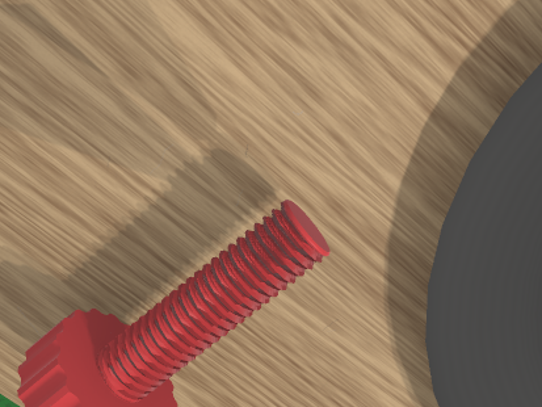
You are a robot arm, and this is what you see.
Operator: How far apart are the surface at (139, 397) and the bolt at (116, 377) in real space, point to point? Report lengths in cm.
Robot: 0.9 cm
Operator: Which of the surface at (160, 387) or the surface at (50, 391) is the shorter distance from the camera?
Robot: the surface at (50, 391)
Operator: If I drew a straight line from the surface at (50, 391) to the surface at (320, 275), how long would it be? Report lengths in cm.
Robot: 8.8 cm
